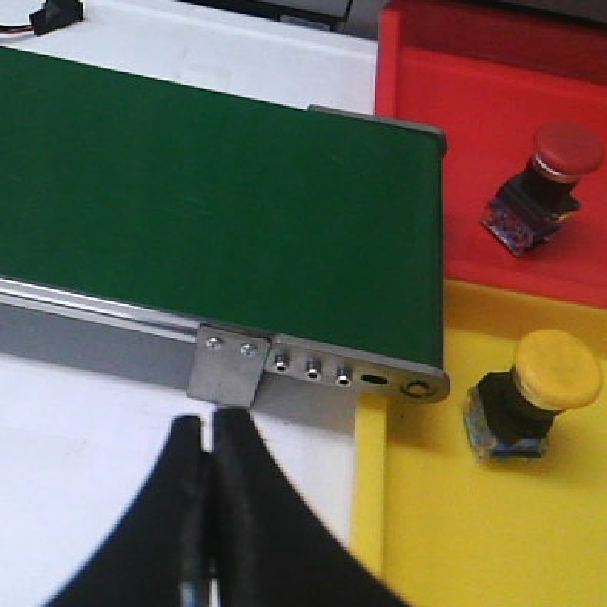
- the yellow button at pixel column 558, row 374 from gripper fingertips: 26.0 centimetres
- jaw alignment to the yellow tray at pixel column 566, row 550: 16.5 centimetres right / 18.0 centimetres down
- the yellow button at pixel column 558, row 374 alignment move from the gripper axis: 14.8 centimetres right / 8.9 centimetres down
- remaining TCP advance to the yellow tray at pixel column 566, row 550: 19.1 centimetres
